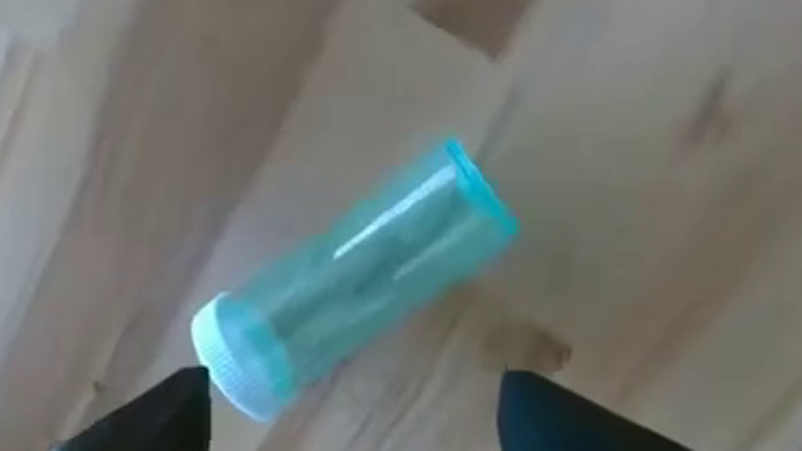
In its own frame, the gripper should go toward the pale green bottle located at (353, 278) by 0.1 cm to the left and 1.1 cm up.
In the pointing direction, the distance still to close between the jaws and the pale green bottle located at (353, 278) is 2.8 cm.
